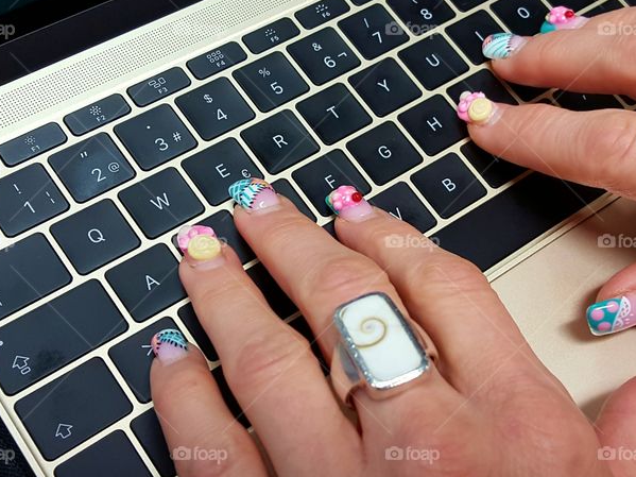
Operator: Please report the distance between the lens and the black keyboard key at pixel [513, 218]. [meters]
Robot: 0.360 m.
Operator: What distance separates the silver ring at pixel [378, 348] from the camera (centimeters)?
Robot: 30.2 cm.
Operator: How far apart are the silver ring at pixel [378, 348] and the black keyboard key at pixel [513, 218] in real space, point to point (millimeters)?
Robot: 79 mm.
